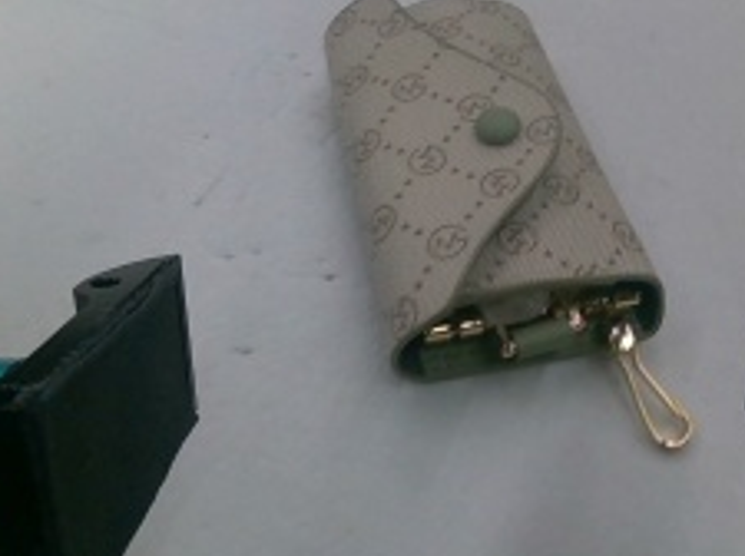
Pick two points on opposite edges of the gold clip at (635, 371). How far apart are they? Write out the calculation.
Physical size ≈ 2.9 cm
Edge pixels: (610, 331), (683, 445)
Size in pixels = √((683 − 610)² + (445 − 331)²) = 135 px
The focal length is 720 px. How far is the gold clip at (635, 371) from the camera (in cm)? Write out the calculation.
Depth = focal length × physical size / size in pixels = 720 × 2.9 / 135 = 15.5 cm
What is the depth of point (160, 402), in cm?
9.2
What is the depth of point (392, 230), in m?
0.157
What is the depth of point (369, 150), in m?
0.172
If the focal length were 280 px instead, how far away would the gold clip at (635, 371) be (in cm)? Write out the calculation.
Depth = focal length × physical size / size in pixels = 280 × 2.9 / 135 = 6.0 cm
